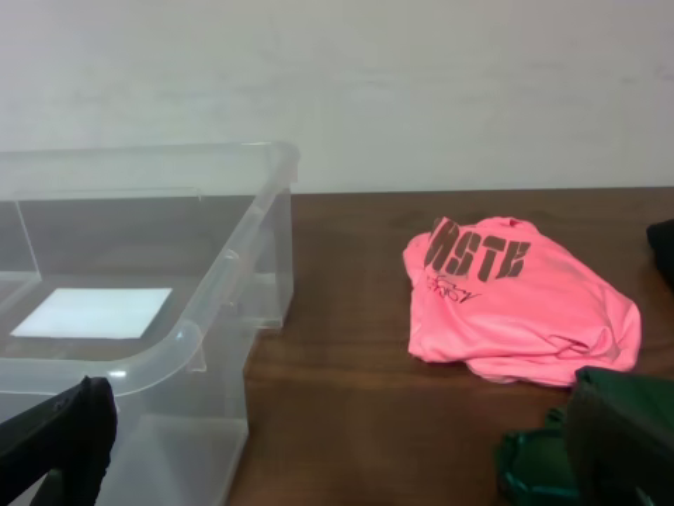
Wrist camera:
- how far away is the spot at pixel (398,381) from the camera in this shot
Report lengths in centimeters.
= 32.4
- The spot at pixel (523,255) nearer to the lens than the spot at pixel (398,170)? Write 1 for yes and 0 for no.
= 1
- Does the spot at pixel (311,73) lie beyond 20 centimeters of the camera? Write 1 for yes and 0 for no.
= 1
- Compared with the spot at pixel (469,141), is the spot at pixel (16,255) closer to the camera? Write 1 for yes and 0 for no.
= 1
- Where along the depth axis is the spot at pixel (257,100), counting from the camera (centimeters)?
= 57.8
- how far is the spot at pixel (523,255) from the spot at pixel (398,381) in real life
Report lengths in centimeters.
= 16.3
- Estimate how far the spot at pixel (469,141) lies from the spot at pixel (16,255) in the physical scene. Report lengths in centimeters.
= 52.9
